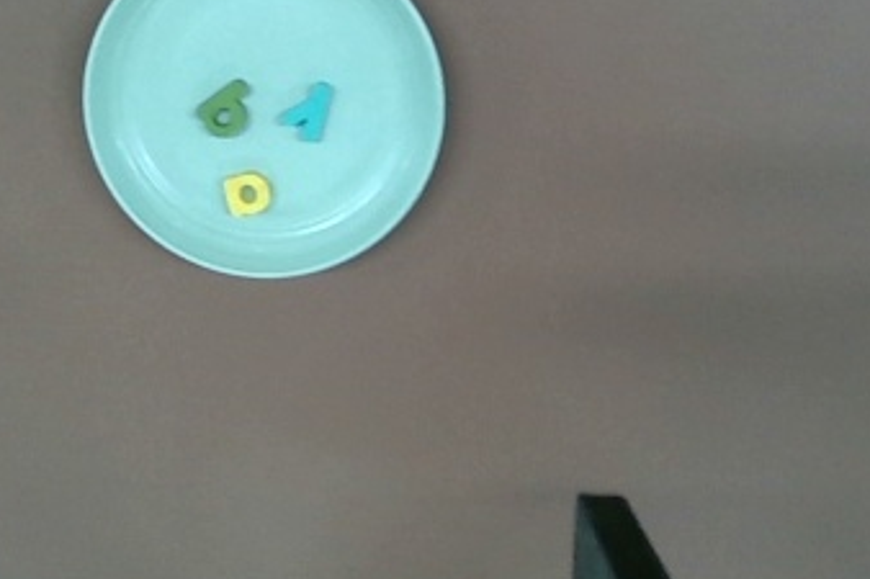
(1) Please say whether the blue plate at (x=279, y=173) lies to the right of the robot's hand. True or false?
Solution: false
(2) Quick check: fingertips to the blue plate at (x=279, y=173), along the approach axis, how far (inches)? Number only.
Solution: 16.4
